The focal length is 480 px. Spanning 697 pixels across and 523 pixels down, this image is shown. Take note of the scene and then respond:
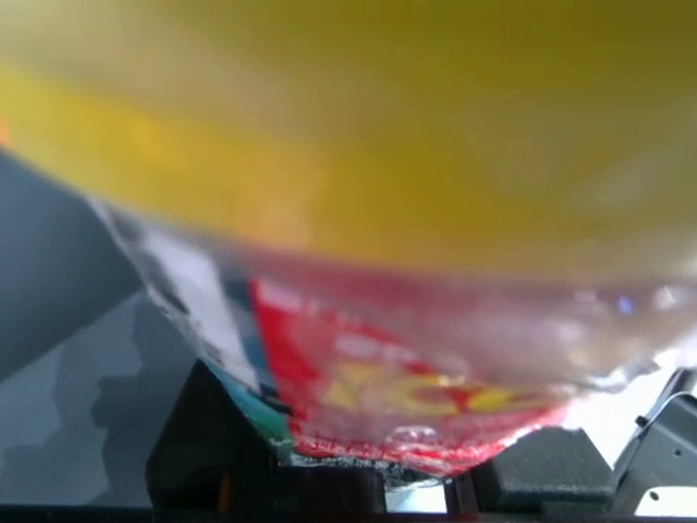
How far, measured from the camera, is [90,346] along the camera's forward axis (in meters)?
0.216

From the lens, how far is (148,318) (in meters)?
0.232

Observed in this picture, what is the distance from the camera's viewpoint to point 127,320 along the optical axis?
0.748 feet

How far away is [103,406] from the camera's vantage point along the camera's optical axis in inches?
8.01

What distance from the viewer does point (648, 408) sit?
0.463 meters

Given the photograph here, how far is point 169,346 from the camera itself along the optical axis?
0.228 m

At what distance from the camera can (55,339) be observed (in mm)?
214

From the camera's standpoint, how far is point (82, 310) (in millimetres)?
225

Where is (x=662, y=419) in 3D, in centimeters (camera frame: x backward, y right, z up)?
(-45.2, 28.6, -14.4)

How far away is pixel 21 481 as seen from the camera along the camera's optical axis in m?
0.180
